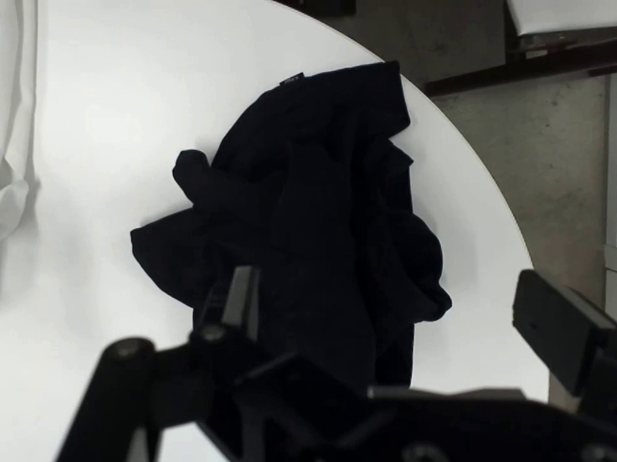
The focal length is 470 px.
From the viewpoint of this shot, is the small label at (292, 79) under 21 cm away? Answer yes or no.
no
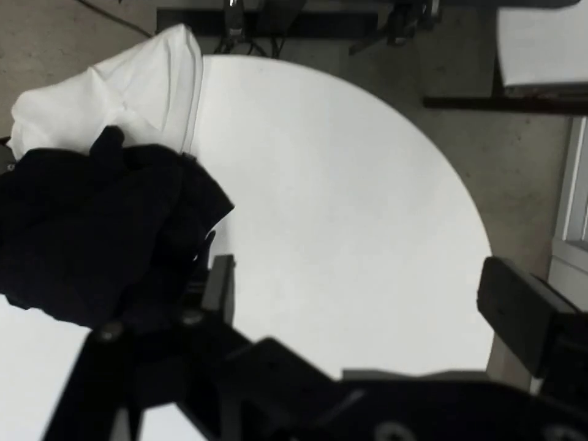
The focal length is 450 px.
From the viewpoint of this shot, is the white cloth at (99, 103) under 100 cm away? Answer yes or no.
yes
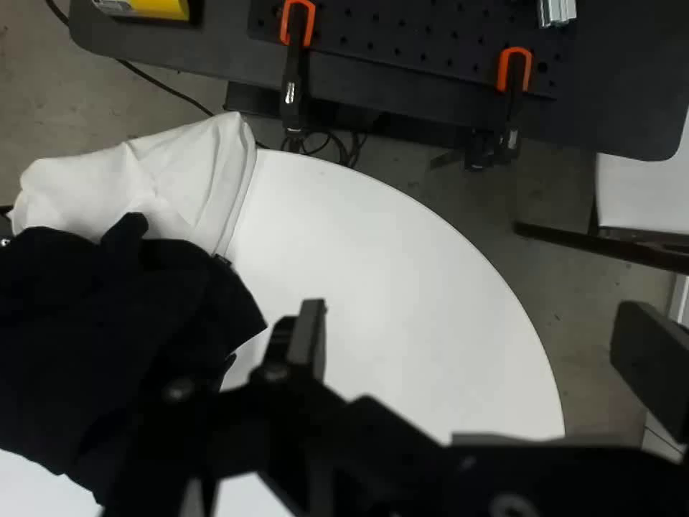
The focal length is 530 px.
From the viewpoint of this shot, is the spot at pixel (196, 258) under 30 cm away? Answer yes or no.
no
